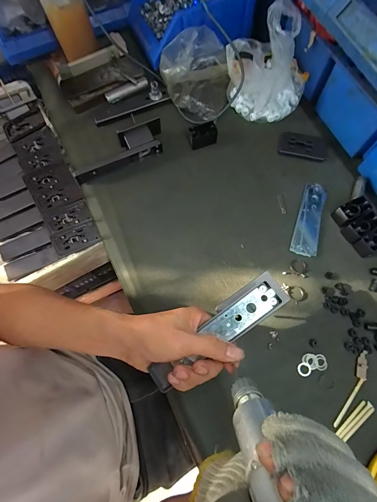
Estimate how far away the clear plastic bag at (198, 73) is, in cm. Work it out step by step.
Opposite edges: (194, 26), (194, 120)
Actual size ≈ 18.6 cm
Apparent size = 120 − 26 = 94 px
Focal length ≈ 270 px
Distance = focal length × actual size / apparent size = 270 × 18.6 / 94 = 53.4 cm
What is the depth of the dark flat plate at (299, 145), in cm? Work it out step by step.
Opposite edges: (277, 142), (327, 151)
Actual size ≈ 9.5 cm
Apparent size = √((327 − 277)² + (151 − 142)²) = 51 px
Distance = focal length × actual size / apparent size = 270 × 9.5 / 51 = 50.3 cm
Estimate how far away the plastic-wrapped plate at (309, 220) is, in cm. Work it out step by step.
Opposite edges: (317, 183), (302, 255)
Actual size ≈ 13.0 cm
Apparent size = √((317 − 302)² + (255 − 183)²) = 74 px
Distance = focal length × actual size / apparent size = 270 × 13.0 / 74 = 47.4 cm
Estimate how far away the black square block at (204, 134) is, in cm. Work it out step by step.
Opposite edges: (188, 139), (217, 131)
Actual size ≈ 5.8 cm
Apparent size = √((217 − 188)² + (139 − 131)²) = 30 px
Distance = focal length × actual size / apparent size = 270 × 5.8 / 30 = 52.2 cm
